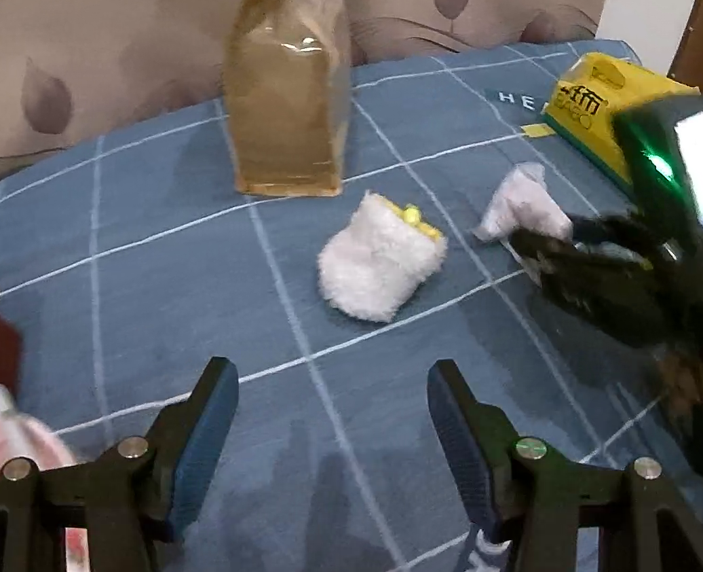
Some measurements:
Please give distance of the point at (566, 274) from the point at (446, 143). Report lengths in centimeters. about 18.1 cm
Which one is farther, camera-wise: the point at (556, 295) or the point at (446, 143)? the point at (446, 143)
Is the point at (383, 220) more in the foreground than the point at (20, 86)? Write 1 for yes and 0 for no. 1
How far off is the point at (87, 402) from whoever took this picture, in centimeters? about 20.4 cm
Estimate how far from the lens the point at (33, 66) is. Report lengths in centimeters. about 25.7 cm
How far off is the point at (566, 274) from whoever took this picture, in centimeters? about 19.5 cm
